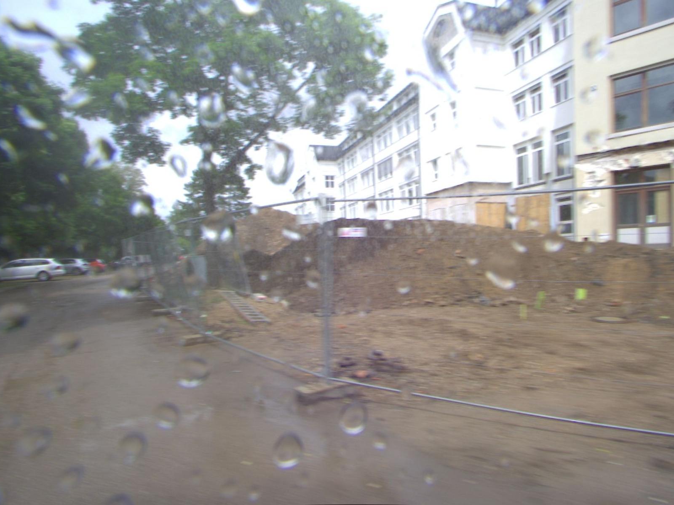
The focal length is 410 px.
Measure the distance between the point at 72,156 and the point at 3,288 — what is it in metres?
6.98

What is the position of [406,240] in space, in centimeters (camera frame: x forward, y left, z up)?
(1199, -204, 33)

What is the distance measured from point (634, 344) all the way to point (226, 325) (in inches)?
274

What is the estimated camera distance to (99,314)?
33.8 ft

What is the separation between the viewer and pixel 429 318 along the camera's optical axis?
319 inches

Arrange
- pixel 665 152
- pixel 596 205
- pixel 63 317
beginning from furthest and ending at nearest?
pixel 596 205, pixel 665 152, pixel 63 317

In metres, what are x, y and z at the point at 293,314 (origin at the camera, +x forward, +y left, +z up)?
(9.68, 1.01, -1.39)

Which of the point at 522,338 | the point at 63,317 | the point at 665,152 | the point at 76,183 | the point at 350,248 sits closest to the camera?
the point at 522,338

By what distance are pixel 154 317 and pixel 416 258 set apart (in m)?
6.68

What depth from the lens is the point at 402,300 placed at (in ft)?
32.6

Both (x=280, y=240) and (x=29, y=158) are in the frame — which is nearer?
(x=29, y=158)

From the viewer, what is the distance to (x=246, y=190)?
629 inches

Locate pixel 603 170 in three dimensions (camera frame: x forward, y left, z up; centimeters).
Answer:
(1890, -1247, 371)

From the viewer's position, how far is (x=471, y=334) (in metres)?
6.77

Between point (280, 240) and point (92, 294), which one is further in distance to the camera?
point (280, 240)

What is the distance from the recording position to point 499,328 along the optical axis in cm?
716

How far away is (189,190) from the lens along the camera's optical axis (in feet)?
232

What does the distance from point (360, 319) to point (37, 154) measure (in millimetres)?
16522

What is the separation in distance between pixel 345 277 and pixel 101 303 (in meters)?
7.22

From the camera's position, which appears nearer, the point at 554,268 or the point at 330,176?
the point at 554,268

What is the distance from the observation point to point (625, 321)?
24.1ft

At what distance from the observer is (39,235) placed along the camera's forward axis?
34.0 m

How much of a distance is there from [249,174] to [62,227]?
28.3m
